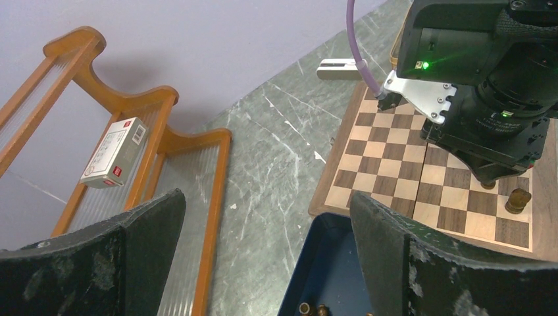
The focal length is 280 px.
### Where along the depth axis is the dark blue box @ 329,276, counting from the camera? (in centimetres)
38.8 cm.

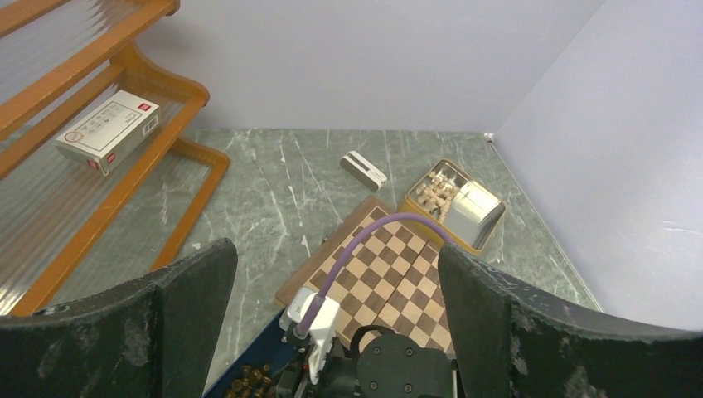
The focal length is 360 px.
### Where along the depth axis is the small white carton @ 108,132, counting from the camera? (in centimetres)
42.5 cm.

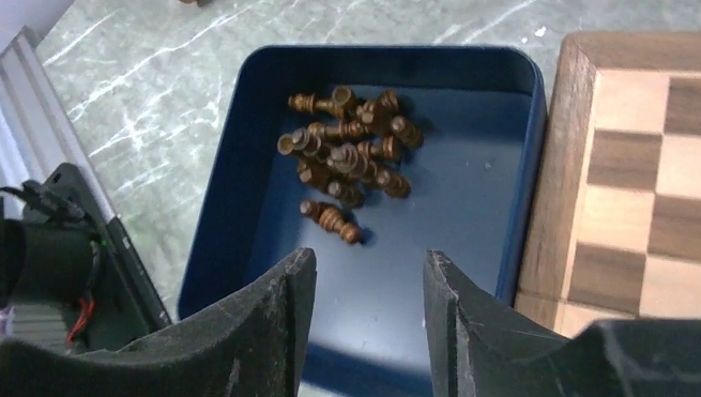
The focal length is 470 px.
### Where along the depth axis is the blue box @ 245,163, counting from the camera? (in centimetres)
31.4 cm.

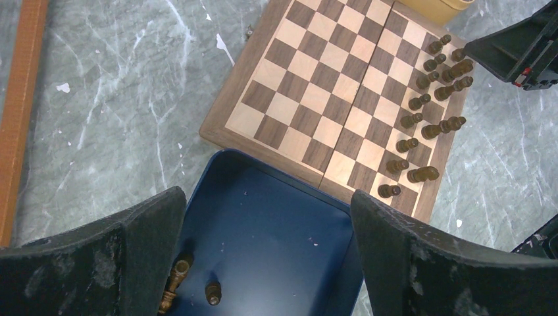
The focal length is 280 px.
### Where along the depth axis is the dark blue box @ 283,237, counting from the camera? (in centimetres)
32.1 cm.

